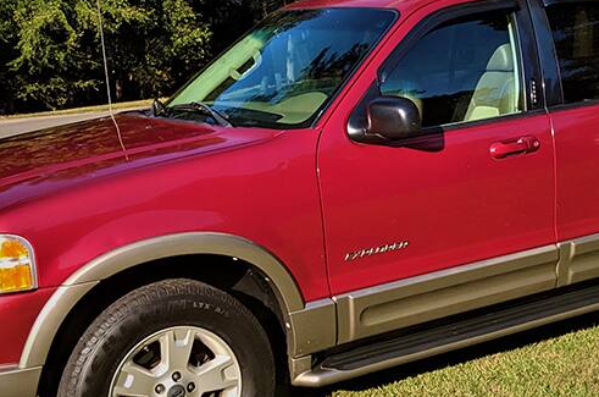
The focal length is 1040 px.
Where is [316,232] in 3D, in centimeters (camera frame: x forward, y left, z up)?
(433, -7, -14)

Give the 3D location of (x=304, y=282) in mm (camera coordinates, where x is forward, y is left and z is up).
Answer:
(4345, -20, -351)

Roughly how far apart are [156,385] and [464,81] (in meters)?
2.03

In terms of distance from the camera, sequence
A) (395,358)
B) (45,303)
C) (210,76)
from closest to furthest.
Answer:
1. (45,303)
2. (395,358)
3. (210,76)

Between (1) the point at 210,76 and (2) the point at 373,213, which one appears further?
(1) the point at 210,76

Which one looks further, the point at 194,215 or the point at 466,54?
the point at 466,54

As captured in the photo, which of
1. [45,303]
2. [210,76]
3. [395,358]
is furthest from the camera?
[210,76]

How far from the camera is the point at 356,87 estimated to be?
453cm

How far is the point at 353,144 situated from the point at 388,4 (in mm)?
855

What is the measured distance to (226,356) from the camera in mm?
4194

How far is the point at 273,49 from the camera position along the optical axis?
17.3ft

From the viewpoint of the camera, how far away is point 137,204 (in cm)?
399

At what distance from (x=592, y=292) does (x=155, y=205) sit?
95.0 inches

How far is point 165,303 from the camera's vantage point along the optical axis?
4.01m

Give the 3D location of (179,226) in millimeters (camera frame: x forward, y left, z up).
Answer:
(4052, 464, -109)

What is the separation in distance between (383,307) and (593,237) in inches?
49.1

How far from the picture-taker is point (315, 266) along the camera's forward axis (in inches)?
171

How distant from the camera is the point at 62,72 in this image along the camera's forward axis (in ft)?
89.7

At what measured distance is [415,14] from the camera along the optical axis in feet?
15.6

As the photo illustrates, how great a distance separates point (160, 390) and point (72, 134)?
1503 mm

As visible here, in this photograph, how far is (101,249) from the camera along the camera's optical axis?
3907 mm

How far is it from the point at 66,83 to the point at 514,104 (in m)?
23.6

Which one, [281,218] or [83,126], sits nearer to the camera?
[281,218]
